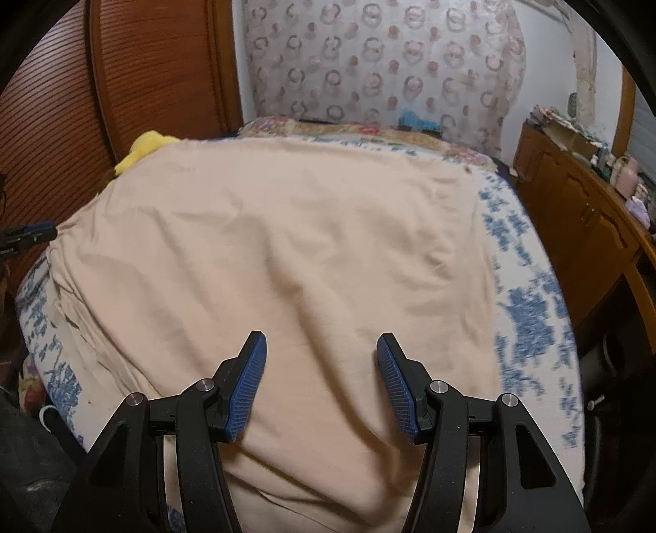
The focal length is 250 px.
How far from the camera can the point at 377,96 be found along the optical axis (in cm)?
162.2

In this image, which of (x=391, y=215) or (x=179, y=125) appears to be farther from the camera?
(x=179, y=125)

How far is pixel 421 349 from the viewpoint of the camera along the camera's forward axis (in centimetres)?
12.1

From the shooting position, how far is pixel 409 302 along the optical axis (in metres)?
0.14

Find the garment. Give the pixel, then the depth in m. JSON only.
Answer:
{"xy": [287, 254], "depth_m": 0.179}

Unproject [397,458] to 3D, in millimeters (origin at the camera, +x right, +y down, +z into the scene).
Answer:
(33, 80, 83)

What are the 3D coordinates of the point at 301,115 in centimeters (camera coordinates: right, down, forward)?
(-17.1, -137.8, 192.1)

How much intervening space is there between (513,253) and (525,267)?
0.02m

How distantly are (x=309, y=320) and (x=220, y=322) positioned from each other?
2.10 inches

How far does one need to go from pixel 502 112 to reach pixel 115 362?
91.16 inches

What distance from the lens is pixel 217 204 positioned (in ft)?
0.76

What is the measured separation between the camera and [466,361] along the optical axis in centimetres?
10.3

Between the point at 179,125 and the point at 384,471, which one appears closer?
the point at 384,471

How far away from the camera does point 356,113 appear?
70.34 inches

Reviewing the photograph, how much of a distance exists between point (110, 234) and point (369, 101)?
2.07m

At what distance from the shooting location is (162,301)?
0.495 ft

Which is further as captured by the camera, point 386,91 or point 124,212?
point 386,91

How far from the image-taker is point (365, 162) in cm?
28.7
